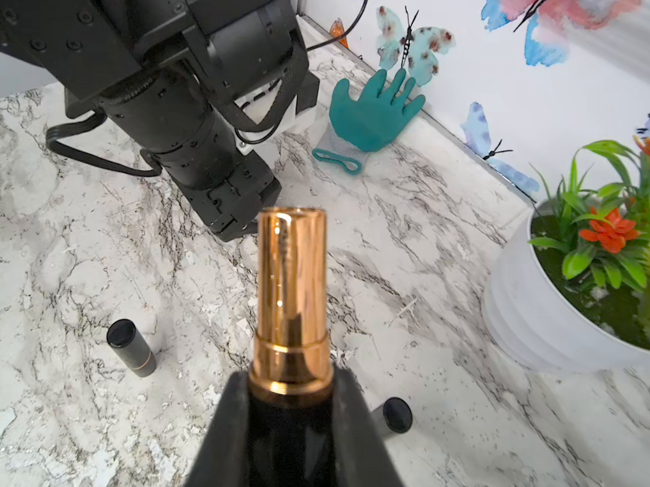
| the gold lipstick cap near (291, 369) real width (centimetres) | 1.4 |
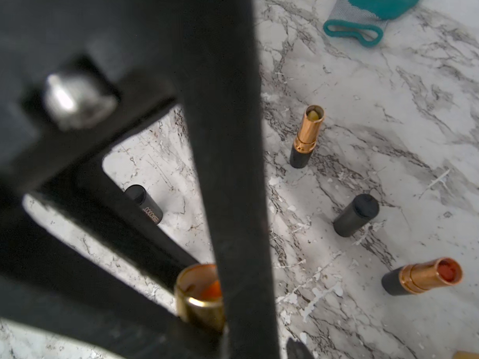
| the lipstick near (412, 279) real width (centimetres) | 1.9 |
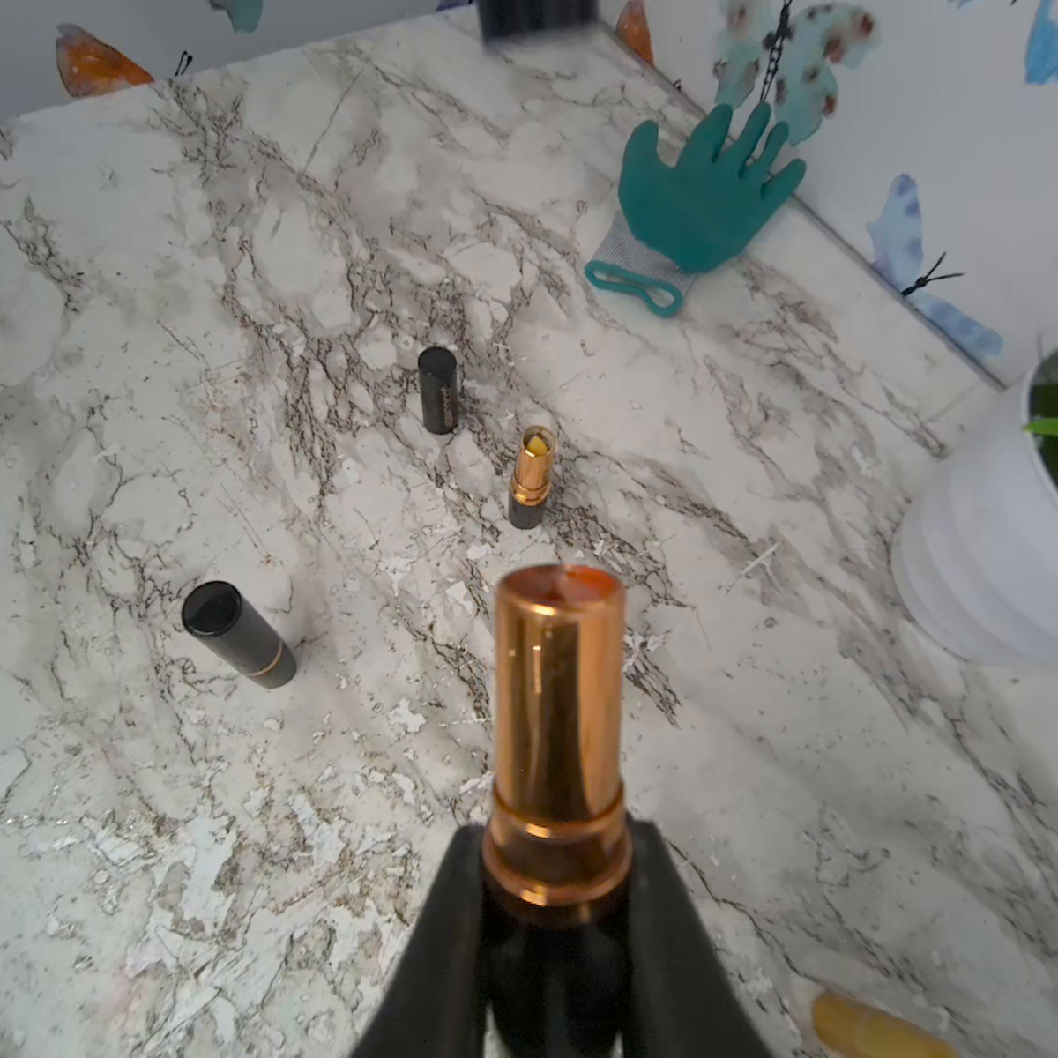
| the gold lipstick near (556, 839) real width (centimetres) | 1.6 |
